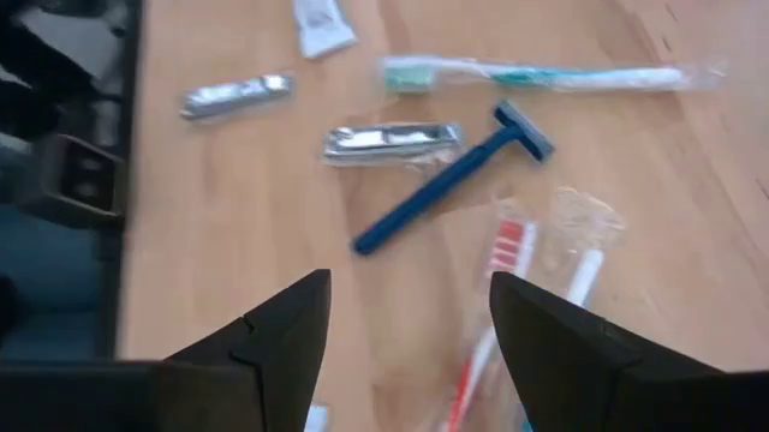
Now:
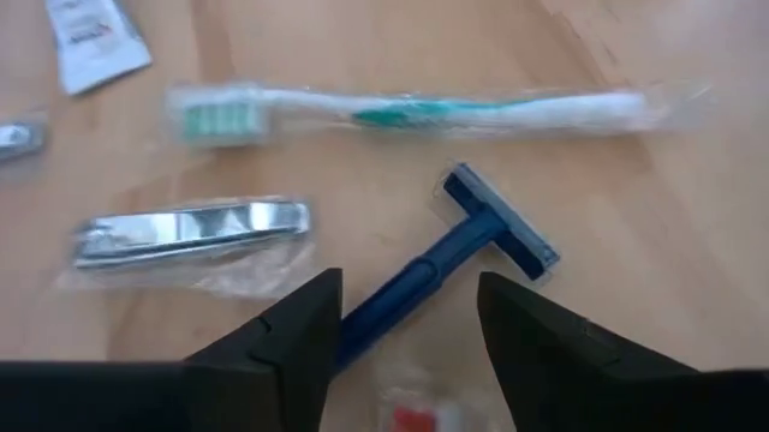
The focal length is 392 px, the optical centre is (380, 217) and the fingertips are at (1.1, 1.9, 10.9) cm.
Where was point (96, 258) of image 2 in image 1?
[342, 149]
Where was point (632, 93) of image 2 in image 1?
[674, 67]
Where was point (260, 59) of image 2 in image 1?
[427, 40]
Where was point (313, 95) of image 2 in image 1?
[466, 63]
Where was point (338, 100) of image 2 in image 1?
[482, 67]
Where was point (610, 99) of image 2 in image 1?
[658, 71]
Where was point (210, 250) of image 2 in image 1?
[405, 148]
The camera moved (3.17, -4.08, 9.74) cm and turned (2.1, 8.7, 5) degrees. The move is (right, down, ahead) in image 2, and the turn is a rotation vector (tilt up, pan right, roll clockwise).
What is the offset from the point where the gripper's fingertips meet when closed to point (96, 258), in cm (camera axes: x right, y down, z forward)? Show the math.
Match in image 1: (342, 149)
Lens distortion: small
Corrected for the turn = (342, 149) rotated by (-2.1, -8.7, -5) degrees = (276, 168)
Parallax in x = 276 − 96 = 180 px
Pixels from centre = 276 − 380 = -104 px
Depth = (focal length × move right − pixels from centre × move ahead) ÷ parallax = (392 × 3.17 − (-104) × 9.74) ÷ 180 = (1242.64 − (-1012.96)) ÷ 180 = 2255.6 ÷ 180 = 12.5 cm
Right of the camera = (x − centre x) × depth ÷ focal length = (96 − 380) × 12.5 ÷ 392 = -9.1 cm
Down from the camera = (y − centre y) × depth ÷ focal length = (258 − 217) × 12.5 ÷ 392 = 1.3 cm
From the fingertips = (right, down, depth) − fingertips = (-9.1, 1.3, 12.5) − (1.1, 1.9, 10.9) = (-10.2, -0.6, 1.6) cm
Between the fingers? no
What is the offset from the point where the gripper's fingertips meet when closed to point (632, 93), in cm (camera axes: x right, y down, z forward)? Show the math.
Match in image 1: (674, 67)
Lens distortion: small
Corrected for the turn = (674, 67) rotated by (-2.1, -8.7, -5) degrees = (575, 76)
Parallax in x = 575 − 632 = -57 px
Pixels from centre = 575 − 380 = 195 px
Depth = (focal length × move right − pixels from centre × move ahead) ÷ parallax = (392 × 3.17 − 195 × 9.74) ÷ (-57) = (1242.64 − 1899.3) ÷ (-57) = -656.66 ÷ (-57) = 11.5 cm
Right of the camera = (x − centre x) × depth ÷ focal length = (632 − 380) × 11.5 ÷ 392 = 7.4 cm
Down from the camera = (y − centre y) × depth ÷ focal length = (93 − 217) × 11.5 ÷ 392 = -3.6 cm
From the fingertips = (right, down, depth) − fingertips = (7.4, -3.6, 11.5) − (1.1, 1.9, 10.9) = (6.3, -5.5, 0.6) cm
Between the fingers? no
